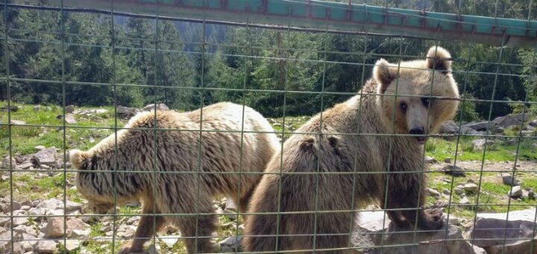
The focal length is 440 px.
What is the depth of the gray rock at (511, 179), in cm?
758.2
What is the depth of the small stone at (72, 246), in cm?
461.7
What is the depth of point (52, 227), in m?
4.67
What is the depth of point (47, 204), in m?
5.69
